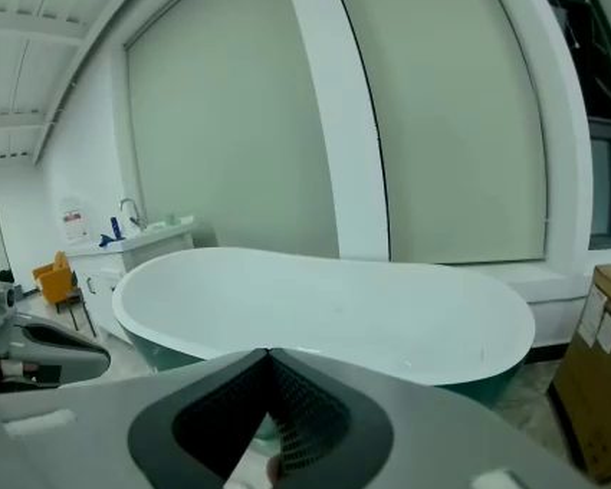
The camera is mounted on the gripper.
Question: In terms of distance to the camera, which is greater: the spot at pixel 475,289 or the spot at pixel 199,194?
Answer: The spot at pixel 199,194

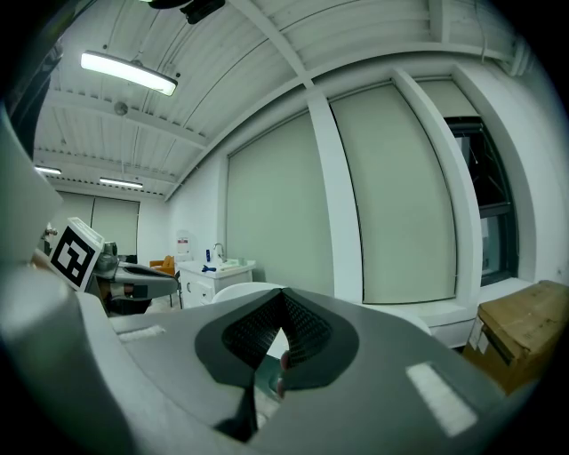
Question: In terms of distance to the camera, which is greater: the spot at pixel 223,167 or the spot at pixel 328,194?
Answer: The spot at pixel 223,167

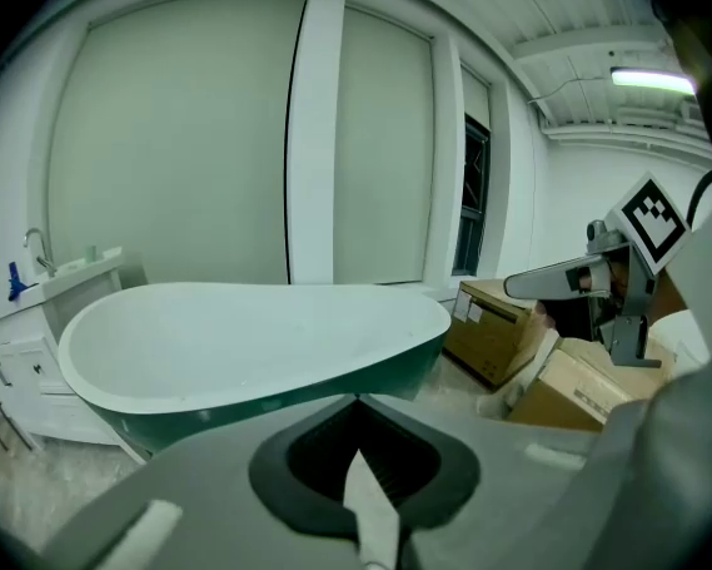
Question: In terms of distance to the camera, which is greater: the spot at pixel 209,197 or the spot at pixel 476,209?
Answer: The spot at pixel 476,209

